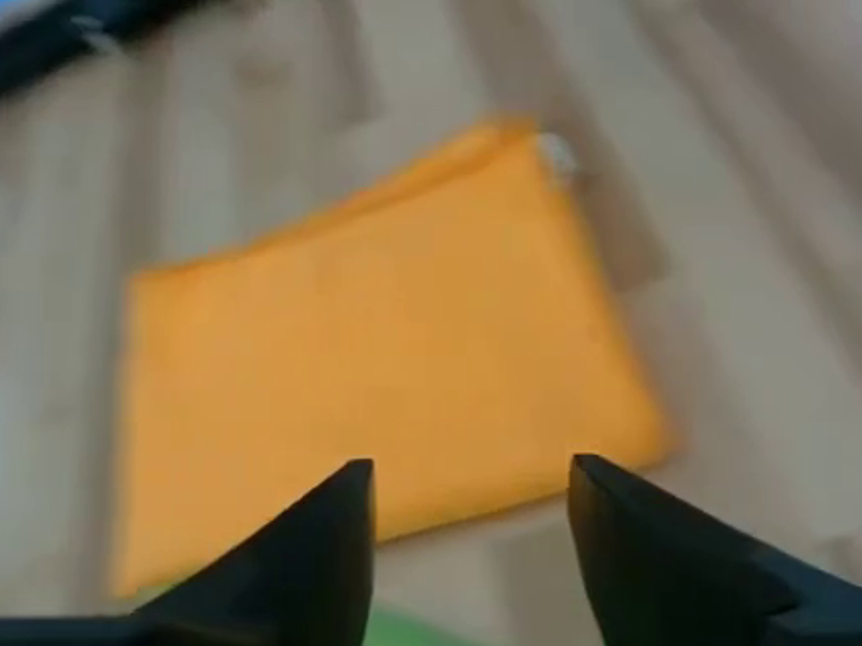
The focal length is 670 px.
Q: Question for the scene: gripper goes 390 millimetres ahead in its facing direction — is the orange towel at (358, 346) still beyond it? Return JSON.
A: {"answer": false}
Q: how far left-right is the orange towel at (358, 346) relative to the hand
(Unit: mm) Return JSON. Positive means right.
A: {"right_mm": -30}
